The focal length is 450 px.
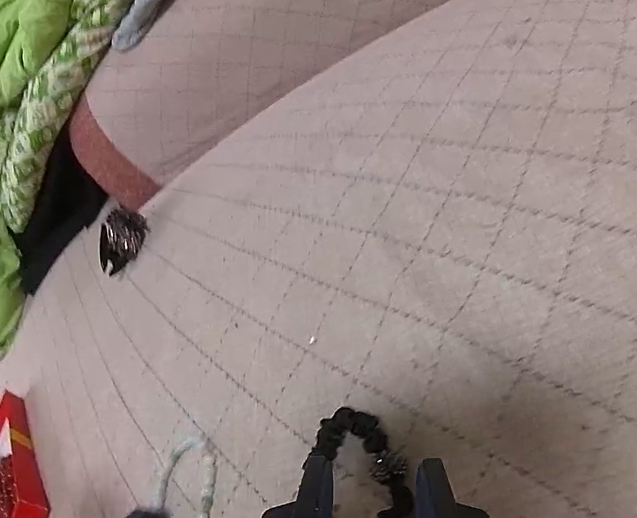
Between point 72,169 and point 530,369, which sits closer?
point 530,369

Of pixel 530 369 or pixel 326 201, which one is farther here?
pixel 326 201

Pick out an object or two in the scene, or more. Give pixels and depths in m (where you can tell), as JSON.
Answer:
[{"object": "red jewelry box", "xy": [7, 493], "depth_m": 0.303}, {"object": "black fabric bracelet", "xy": [368, 496]}]

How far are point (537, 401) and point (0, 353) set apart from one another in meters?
0.83

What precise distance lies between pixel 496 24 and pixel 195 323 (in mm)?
308

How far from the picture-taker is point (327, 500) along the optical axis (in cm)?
9.6

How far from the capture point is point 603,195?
0.16 metres

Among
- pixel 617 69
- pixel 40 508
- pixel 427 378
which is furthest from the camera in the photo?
pixel 40 508

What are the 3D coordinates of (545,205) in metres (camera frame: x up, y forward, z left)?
(0.027, 0.172, -0.095)

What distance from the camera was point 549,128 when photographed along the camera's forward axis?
195 mm

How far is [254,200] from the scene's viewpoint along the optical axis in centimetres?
32.9

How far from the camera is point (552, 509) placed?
10.4cm

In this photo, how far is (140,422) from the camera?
26.7cm

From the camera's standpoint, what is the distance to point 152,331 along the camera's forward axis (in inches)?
12.56

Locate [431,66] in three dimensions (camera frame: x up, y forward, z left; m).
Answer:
(0.145, 0.299, -0.077)

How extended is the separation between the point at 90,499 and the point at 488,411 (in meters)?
0.29

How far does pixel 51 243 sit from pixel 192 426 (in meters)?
0.56

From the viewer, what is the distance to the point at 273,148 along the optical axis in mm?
366
